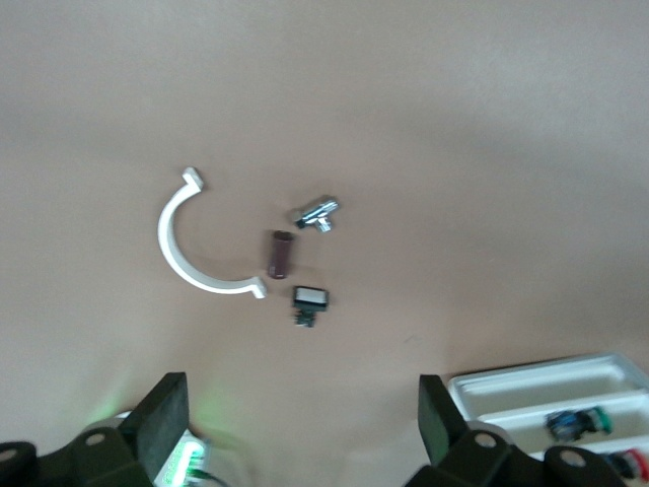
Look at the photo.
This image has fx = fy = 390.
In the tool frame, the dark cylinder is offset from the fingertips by 0.05 metres to the left, 0.04 metres up and 0.36 metres forward.
